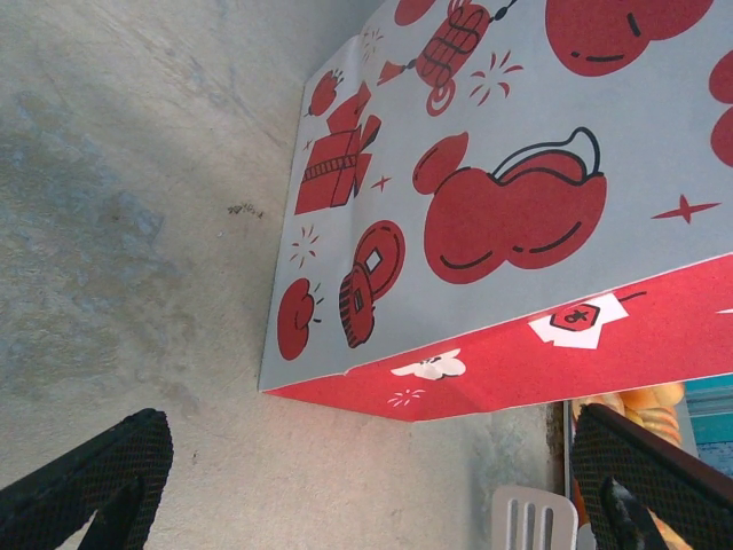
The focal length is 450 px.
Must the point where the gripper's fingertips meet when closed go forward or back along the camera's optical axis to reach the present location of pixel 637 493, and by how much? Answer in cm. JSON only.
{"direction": "back", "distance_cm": 2.2}

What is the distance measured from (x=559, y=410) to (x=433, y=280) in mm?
330

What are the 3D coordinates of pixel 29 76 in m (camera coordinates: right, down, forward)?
(-0.138, -0.081, 0.180)

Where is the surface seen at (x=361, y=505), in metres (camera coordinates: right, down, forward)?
(-0.004, 0.118, 0.229)

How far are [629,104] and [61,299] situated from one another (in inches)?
7.72

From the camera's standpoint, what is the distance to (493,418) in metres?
0.34

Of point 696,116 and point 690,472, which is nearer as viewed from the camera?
point 690,472

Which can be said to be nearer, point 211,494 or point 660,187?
point 660,187

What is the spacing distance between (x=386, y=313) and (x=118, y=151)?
0.457ft

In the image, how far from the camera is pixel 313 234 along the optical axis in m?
0.23

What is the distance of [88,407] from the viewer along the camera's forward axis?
0.519ft

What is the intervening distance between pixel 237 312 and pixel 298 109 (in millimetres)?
151

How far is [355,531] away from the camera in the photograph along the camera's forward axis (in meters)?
0.22

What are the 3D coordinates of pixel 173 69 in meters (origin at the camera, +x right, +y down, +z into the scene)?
(-0.102, -0.108, 0.232)

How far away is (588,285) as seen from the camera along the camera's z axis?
0.12 metres

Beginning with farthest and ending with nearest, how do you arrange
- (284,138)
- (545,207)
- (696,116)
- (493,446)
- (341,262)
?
1. (493,446)
2. (284,138)
3. (341,262)
4. (545,207)
5. (696,116)

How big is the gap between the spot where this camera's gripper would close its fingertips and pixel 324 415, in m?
0.14

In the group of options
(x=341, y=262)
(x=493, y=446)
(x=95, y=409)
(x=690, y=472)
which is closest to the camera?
(x=690, y=472)

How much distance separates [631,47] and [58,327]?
20.5 cm

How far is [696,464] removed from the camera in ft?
0.22

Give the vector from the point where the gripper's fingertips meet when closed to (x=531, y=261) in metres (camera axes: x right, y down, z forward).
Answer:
(0.047, -0.037, 0.034)

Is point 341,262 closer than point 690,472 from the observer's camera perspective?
No

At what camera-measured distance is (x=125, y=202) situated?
0.19 m

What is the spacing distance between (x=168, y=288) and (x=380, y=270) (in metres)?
0.09

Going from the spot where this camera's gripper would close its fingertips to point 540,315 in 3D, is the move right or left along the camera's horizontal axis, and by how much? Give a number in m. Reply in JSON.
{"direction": "right", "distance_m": 0.049}

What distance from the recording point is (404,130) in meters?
0.19

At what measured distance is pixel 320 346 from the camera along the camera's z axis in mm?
190
